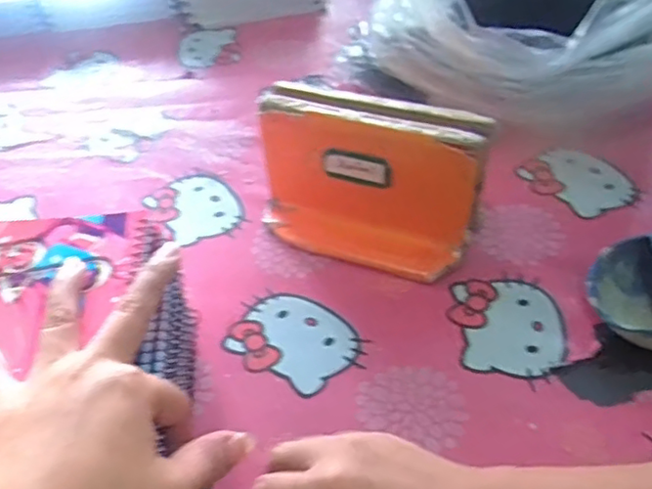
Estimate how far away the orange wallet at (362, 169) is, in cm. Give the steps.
Endpoints: (260, 133), (484, 177)
Physical span ~ 16.6 cm
Span in the image = sqrt((484 - 260)**2 + (177 - 133)**2) = 228 px
Focal length ~ 630 px
Distance from the camera = focal length * physical span / span in the image = 630 * 16.6 / 228 = 45.9 cm
